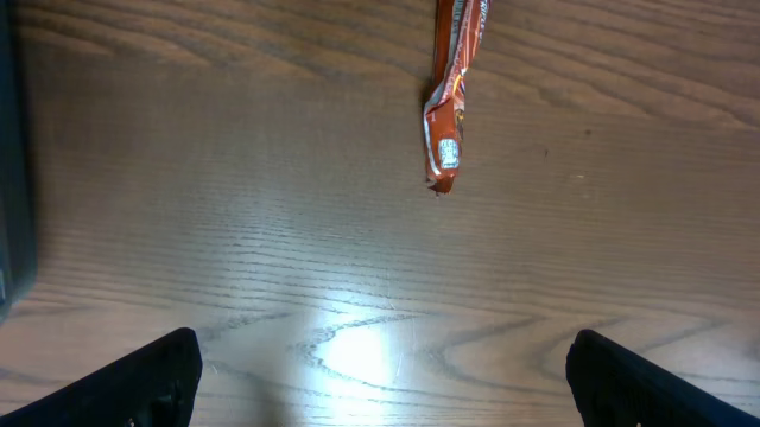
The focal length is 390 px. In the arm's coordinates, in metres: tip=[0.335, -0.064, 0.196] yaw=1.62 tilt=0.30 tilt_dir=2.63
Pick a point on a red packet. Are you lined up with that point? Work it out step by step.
Red packet: at (444, 131)
Spot straight below the gripper: (338, 204)
Gap right in the picture ≈ 0.069 m
Gap up in the picture ≈ 0.056 m
Picture right, in the arm's axes = (cos(yaw), sin(yaw)) = (cos(1.62), sin(1.62)) = (-0.049, 0.999)
Picture up, in the arm's axes = (-sin(yaw), cos(yaw)) = (-0.999, -0.049)
Move = gap right · picture right + gap up · picture up = 0.069 · (-0.049, 0.999) + 0.056 · (-0.999, -0.049) = (-0.059, 0.066) m
Goal = tip + move = (0.335, -0.064) + (-0.059, 0.066) = (0.276, 0.002) m
Distance to move = √((-0.059)² + 0.066²) = 0.089 m
Lined up (within 0.02 m)? 0.089 ≥ 0.02, so no
